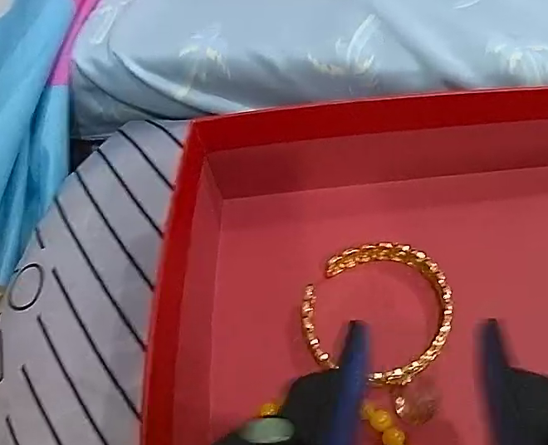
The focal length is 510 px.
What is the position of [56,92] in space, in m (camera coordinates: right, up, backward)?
(-0.139, 0.075, -0.290)

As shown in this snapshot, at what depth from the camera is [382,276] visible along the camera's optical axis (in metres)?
0.20

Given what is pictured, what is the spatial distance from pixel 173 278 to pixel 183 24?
173 millimetres

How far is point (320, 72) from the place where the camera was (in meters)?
0.24

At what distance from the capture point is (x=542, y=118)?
19.1cm

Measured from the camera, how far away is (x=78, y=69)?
11.60 inches

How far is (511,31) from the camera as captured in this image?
22.8 centimetres

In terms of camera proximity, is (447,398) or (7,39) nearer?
(447,398)

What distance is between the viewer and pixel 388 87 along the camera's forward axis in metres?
0.23

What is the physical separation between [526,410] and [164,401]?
10.8cm

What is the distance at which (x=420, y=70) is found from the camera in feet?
0.74

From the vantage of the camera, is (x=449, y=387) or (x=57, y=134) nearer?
(x=449, y=387)

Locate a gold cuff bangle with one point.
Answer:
[441, 281]

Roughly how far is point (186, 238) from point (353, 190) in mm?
80

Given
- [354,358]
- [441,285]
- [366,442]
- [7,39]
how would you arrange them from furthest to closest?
[7,39] > [441,285] > [366,442] > [354,358]

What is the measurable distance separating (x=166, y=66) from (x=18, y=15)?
10.0 centimetres

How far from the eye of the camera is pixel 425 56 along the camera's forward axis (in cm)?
22.5

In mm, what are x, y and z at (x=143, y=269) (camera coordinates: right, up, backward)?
(-60, -21, -228)
